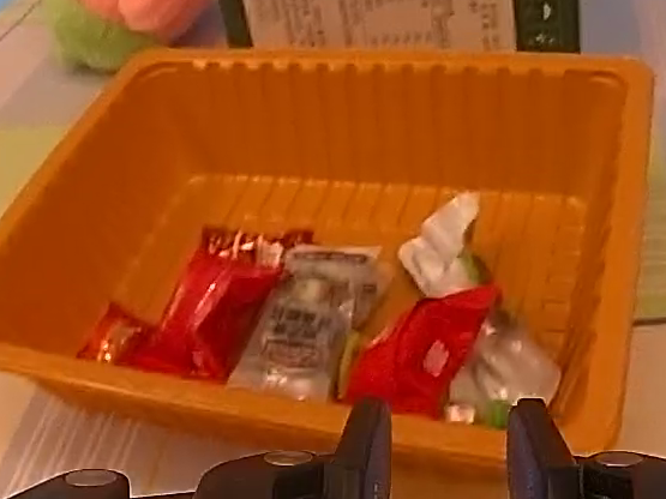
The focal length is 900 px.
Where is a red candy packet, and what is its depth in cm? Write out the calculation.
Position in the image: (406, 368)
Edges: (391, 328), (463, 365)
Apparent span = √((463 − 391)² + (365 − 328)²) = 81 px
Physical span ≈ 2.9 cm
Distance = focal length × physical span ÷ apparent span = 900 × 2.9 ÷ 81 = 32.2 cm
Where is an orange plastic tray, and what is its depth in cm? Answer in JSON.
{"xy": [346, 146], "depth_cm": 44.8}
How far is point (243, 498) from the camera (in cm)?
8.5
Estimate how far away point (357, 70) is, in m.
0.426
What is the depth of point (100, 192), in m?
0.414
